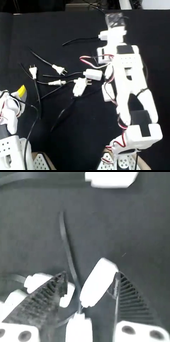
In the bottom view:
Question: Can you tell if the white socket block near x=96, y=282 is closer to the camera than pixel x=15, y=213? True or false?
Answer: True.

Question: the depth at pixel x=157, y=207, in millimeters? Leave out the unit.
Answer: 201

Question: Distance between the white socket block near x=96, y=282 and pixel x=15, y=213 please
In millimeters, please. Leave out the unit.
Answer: 134

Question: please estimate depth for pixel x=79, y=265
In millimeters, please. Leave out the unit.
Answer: 201

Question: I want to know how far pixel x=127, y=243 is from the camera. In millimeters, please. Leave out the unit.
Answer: 201

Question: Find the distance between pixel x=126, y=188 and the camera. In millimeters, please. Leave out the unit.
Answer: 201

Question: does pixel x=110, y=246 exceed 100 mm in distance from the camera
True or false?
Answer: True.

